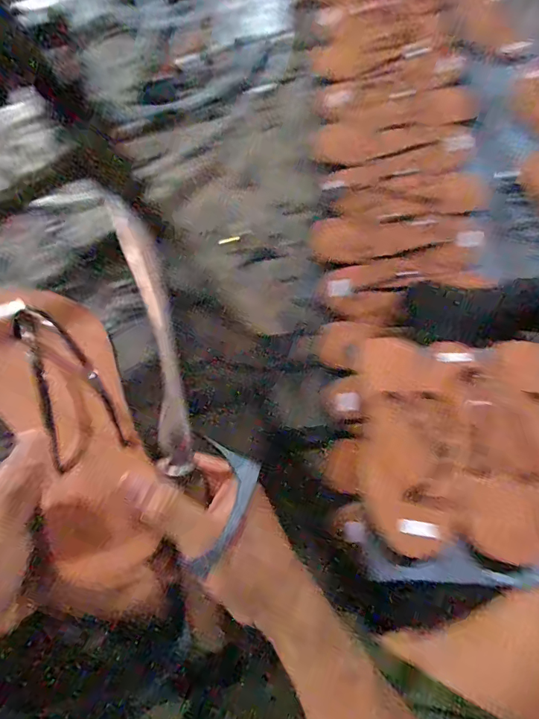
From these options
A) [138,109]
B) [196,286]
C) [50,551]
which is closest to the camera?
[50,551]

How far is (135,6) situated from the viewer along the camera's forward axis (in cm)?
74.4

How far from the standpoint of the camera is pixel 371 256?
65.8 cm

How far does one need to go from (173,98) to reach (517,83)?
574 millimetres

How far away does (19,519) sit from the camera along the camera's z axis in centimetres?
26.9

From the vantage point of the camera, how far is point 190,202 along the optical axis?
691mm

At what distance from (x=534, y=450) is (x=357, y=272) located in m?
0.33

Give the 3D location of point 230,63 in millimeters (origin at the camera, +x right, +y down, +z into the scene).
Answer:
(-68, -514, 771)

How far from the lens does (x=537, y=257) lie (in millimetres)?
648

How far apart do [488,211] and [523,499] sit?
17.99 inches

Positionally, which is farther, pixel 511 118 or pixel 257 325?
pixel 511 118

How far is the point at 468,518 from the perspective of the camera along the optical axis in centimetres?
40.8

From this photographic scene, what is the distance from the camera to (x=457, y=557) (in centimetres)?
40.1

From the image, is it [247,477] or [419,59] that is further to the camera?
[419,59]

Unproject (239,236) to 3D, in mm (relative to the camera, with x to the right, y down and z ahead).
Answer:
(-46, -188, 679)

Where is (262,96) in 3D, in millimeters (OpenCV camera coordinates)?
(-12, -447, 755)

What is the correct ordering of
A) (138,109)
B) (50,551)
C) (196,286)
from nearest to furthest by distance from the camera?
(50,551) < (196,286) < (138,109)

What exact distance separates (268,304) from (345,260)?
132mm

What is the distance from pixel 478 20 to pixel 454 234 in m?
0.41

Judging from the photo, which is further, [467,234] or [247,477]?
[467,234]

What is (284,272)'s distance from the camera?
0.67 meters

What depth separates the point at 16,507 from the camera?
0.27m

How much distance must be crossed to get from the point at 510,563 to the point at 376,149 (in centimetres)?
59.2
